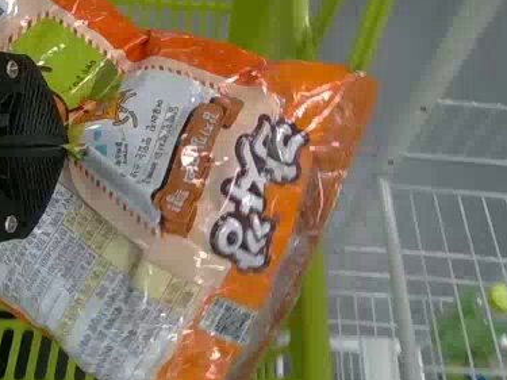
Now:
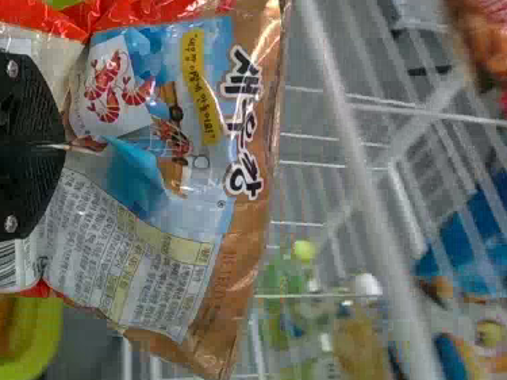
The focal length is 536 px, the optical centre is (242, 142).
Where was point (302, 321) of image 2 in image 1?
out of view
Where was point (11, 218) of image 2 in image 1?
on the gripper
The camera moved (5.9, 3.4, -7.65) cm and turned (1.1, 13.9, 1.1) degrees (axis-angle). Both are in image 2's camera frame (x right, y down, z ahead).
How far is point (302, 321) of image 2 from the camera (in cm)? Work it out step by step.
In image 1: out of view, so can't triangulate
Depth by eye ≈ 70.8 cm
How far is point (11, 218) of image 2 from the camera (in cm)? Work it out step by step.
In image 1: it moves with the camera, so can't triangulate
Depth by eye ≈ 14.8 cm
